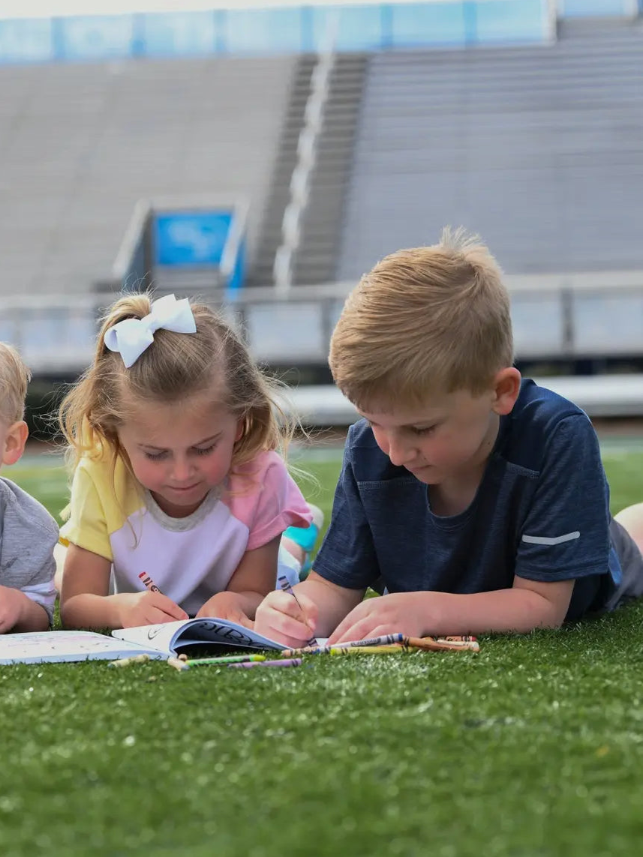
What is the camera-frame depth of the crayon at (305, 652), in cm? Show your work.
Edge pixels: (281, 655), (330, 647)
Real span across the view ≈ 9.1 cm
Span in pixels = sqrt((330 - 281)^2 + (655 - 647)^2) = 50 px
Focal length ≈ 1280 px
Depth = focal length * real span / span in pixels = 1280 * 9.1 / 50 = 233.0 cm
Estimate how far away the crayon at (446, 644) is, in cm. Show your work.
Edge pixels: (403, 643), (479, 645)
Real span across the view ≈ 13.8 cm
Span in pixels = sqrt((479 - 403)^2 + (645 - 643)^2) = 76 px
Depth = focal length * real span / span in pixels = 1280 * 13.8 / 76 = 232.4 cm
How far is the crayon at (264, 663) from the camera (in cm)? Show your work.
Edge pixels: (228, 665), (302, 662)
Real span across the view ≈ 12.7 cm
Span in pixels = sqrt((302 - 228)^2 + (665 - 662)^2) = 74 px
Depth = focal length * real span / span in pixels = 1280 * 12.7 / 74 = 219.7 cm
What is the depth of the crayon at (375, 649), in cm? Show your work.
Edge pixels: (329, 652), (410, 649)
Real span across the view ≈ 14.8 cm
Span in pixels = sqrt((410 - 329)^2 + (652 - 649)^2) = 81 px
Depth = focal length * real span / span in pixels = 1280 * 14.8 / 81 = 233.9 cm
